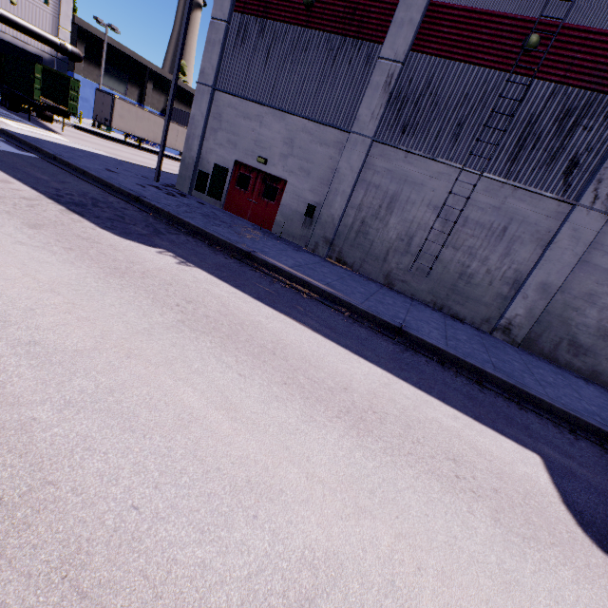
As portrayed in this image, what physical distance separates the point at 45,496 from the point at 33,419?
0.78m

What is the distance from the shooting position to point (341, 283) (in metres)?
10.1

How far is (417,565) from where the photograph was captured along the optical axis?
8.93 feet

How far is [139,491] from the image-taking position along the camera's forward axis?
8.04 ft

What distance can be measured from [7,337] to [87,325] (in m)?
0.80

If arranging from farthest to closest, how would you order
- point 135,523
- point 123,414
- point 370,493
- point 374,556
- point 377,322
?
point 377,322, point 370,493, point 123,414, point 374,556, point 135,523

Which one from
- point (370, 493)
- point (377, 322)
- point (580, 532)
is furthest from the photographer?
point (377, 322)

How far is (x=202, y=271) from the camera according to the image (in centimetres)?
733

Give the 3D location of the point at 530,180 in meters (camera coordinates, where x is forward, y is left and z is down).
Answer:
(10.10, -7.53, -4.09)

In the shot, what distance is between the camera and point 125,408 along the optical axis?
3100mm

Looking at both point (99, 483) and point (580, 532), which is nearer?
point (99, 483)

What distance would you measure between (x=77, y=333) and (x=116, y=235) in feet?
14.7

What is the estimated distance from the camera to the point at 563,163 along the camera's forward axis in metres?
9.69

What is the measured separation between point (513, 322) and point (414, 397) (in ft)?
25.4

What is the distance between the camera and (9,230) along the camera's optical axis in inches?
223

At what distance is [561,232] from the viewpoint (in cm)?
986

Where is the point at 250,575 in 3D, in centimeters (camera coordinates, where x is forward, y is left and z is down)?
(221, 39, 198)

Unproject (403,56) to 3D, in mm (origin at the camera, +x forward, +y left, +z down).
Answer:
(10703, -3495, -8713)

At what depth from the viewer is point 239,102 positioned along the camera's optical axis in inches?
539

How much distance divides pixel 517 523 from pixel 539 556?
0.33m

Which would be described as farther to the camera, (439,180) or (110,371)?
(439,180)

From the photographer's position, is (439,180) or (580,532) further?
(439,180)

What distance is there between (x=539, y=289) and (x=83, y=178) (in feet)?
55.1
